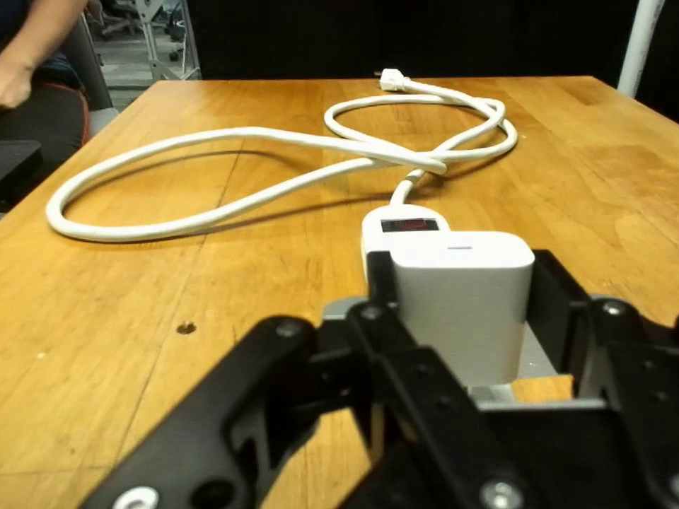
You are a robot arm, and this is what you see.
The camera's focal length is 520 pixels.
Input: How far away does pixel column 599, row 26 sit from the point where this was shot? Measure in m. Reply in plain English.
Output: The distance between the camera and pixel column 599, row 26 comes out to 0.754 meters.
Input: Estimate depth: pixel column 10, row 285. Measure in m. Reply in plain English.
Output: The estimated depth of pixel column 10, row 285 from the camera is 0.318 meters.
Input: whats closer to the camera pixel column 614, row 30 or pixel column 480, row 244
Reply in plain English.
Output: Weighing pixel column 614, row 30 against pixel column 480, row 244 for camera distance, the nearer is pixel column 480, row 244.
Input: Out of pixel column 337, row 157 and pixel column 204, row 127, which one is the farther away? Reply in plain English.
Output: For pixel column 337, row 157 versus pixel column 204, row 127, the deeper object is pixel column 204, row 127.
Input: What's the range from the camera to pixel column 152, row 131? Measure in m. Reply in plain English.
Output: In this image, the depth of pixel column 152, row 131 is roughly 0.532 meters.
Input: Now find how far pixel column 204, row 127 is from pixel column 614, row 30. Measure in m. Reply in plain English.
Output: The estimated distance from pixel column 204, row 127 to pixel column 614, row 30 is 0.630 meters.
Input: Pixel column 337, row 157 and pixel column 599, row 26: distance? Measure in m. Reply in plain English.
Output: Measured point to point, pixel column 337, row 157 and pixel column 599, row 26 are 0.555 meters apart.
